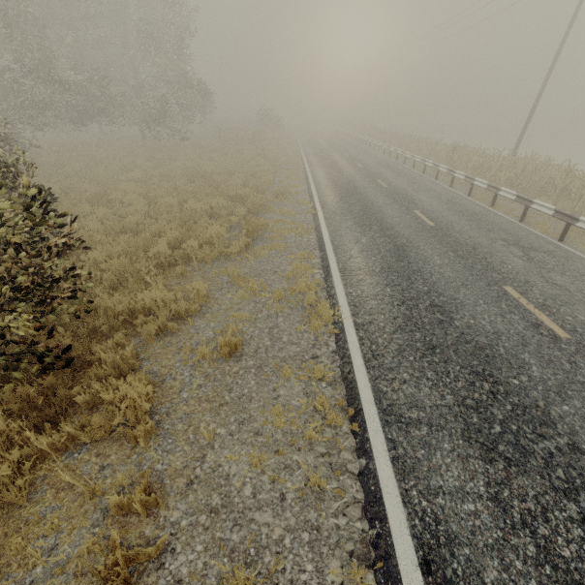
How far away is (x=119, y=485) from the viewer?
3221 millimetres

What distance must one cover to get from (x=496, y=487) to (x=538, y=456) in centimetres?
73

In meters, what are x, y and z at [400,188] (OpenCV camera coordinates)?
(5.28, -5.09, 15.14)

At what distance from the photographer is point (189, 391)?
4.32m

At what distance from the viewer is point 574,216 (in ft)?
30.4

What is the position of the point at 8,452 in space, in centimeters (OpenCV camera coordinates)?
(-314, 177, 343)

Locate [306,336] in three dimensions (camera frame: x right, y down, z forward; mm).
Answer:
(249, 775, 5451)

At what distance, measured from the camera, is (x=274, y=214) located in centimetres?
1162

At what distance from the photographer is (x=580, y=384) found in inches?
169

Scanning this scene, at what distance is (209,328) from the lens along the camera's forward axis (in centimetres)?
555

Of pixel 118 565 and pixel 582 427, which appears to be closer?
pixel 118 565

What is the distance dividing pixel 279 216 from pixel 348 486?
31.4ft

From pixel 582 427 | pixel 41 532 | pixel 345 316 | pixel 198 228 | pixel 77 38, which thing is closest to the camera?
pixel 41 532

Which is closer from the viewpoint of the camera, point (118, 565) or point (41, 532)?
point (118, 565)

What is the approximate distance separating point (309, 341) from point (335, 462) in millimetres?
2151

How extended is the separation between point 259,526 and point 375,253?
21.9ft

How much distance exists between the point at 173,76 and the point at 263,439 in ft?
104

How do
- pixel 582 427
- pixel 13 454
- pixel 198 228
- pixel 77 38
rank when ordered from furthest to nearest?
pixel 77 38 > pixel 198 228 > pixel 582 427 > pixel 13 454

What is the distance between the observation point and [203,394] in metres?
4.28

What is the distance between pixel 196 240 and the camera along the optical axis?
26.1 feet

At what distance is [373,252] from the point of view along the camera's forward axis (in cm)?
826

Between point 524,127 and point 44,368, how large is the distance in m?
26.9

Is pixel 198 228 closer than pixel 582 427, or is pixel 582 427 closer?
pixel 582 427
